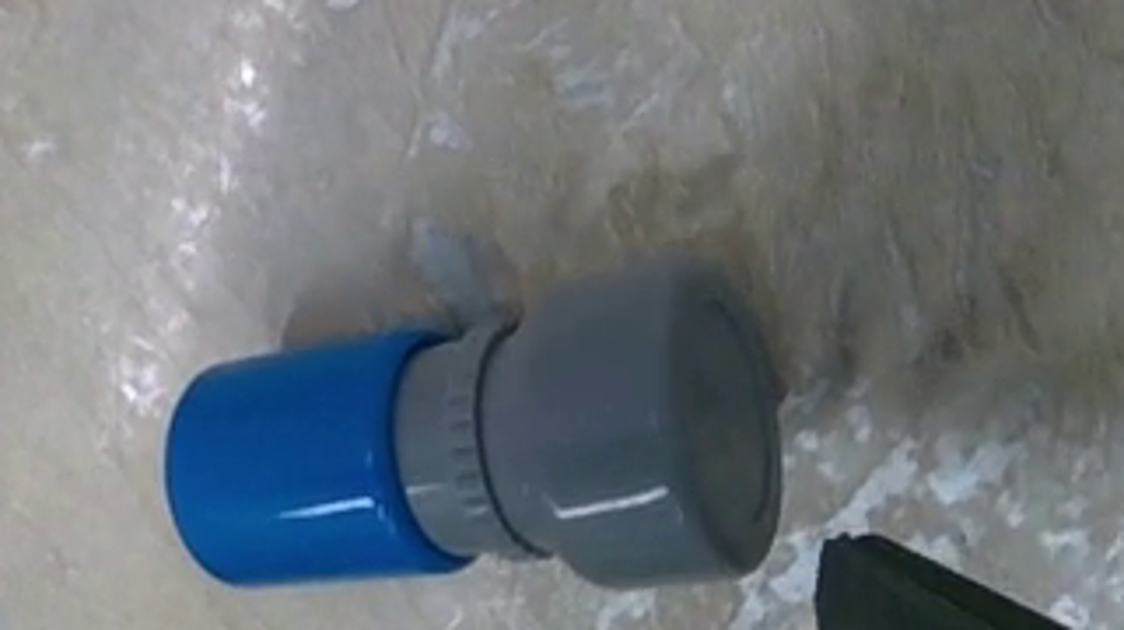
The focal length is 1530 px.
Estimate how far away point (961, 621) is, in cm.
11.3
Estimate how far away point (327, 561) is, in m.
0.168
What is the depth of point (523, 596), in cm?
19.2
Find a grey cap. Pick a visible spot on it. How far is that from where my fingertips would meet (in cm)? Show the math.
Where the fingertips would meet: at (380, 576), depth ≈ 14.6 cm
Grey cap: at (590, 418), depth ≈ 14.7 cm
Ahead = object depth − fingertip depth = 14.7 − 14.6 = 0.1 cm
Right of the fingertips ≈ 2.0 cm
Down from the fingertips ≈ -1.5 cm
Straight-line distance = √(ahead² + right² + down²) = √(0.1² + 2.0² + (-1.5)²) = 2.5 cm
